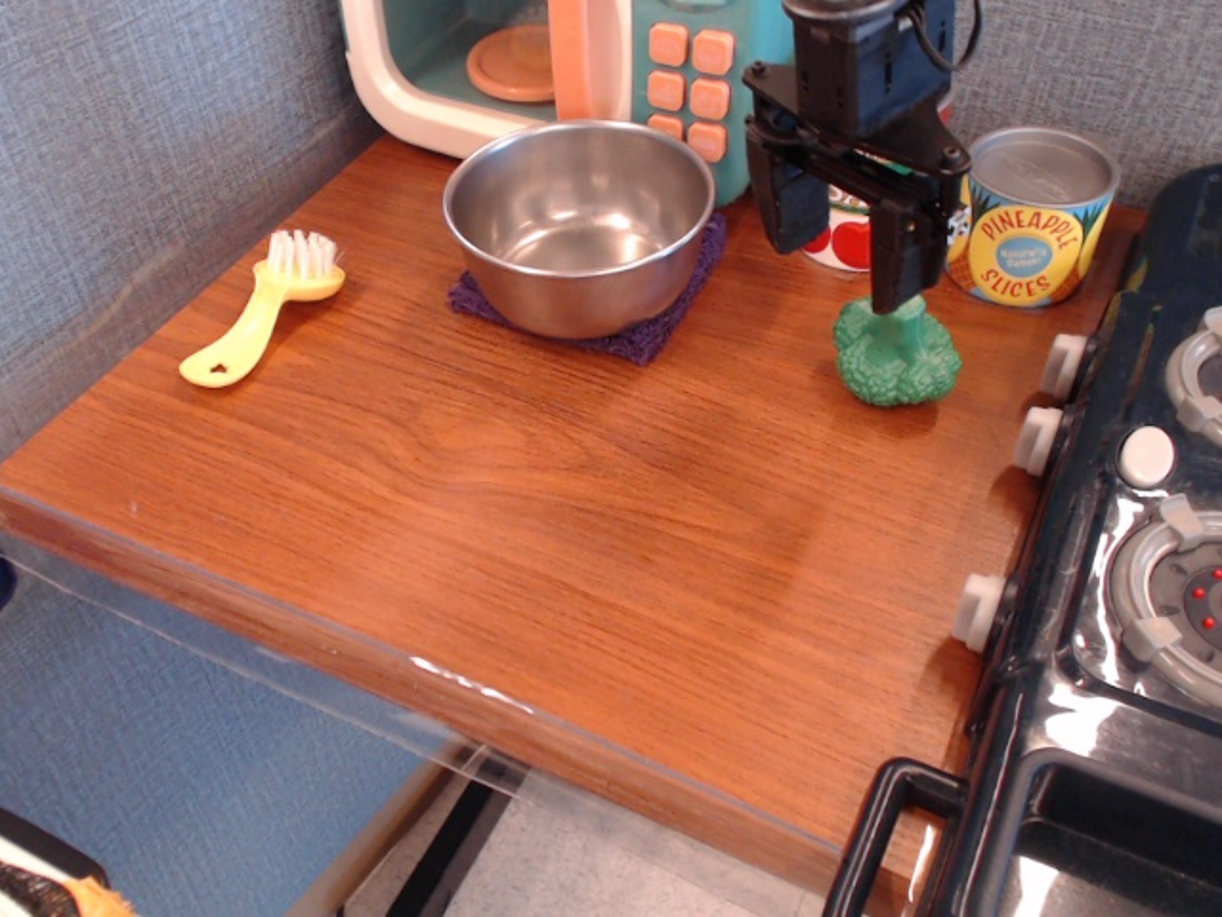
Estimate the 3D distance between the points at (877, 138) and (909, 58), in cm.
2.7
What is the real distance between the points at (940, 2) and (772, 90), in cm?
6.5
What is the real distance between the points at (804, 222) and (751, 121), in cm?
4.4
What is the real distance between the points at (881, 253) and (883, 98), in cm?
5.0
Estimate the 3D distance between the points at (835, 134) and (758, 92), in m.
0.053
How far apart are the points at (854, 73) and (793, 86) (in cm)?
4.8
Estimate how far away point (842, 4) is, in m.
0.350
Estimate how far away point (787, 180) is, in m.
0.432
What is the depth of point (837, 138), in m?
0.385
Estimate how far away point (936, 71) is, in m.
0.386
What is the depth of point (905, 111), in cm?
38.7
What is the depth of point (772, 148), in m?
0.419
